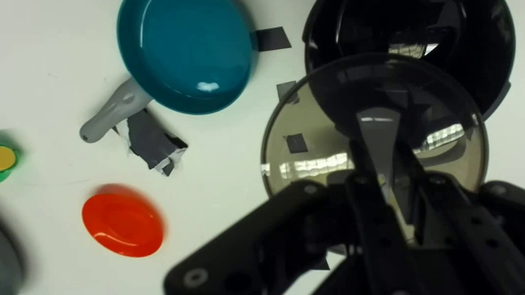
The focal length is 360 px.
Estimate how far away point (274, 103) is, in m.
0.321
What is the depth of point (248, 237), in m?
0.097
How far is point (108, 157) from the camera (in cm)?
38.7
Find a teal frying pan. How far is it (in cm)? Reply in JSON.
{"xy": [187, 45], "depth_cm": 30.6}
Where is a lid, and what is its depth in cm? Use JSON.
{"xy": [121, 219], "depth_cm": 41.9}
